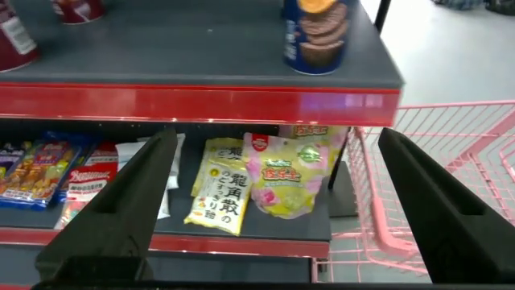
Q: Which is closer to where the photo was taken from, the green bag near x=294, y=178 or the blue can?
A: The blue can, it seems.
Q: Estimate the distance from the camera to the yellow-white bag near x=221, y=197. Answer in meters.
A: Somewhere near 0.620m.
Q: Along its longest axis, how long is the yellow-white bag near x=221, y=197, in meters?
A: It's about 0.174m long.
Q: How wide is the yellow-white bag near x=221, y=197, so I know how far to open the claw, in meters?
A: Just about 0.120m.
Q: Judging from the image, how far is the green bag near x=294, y=178 from the yellow-white bag near x=221, y=197, in meters?
A: About 0.190m.
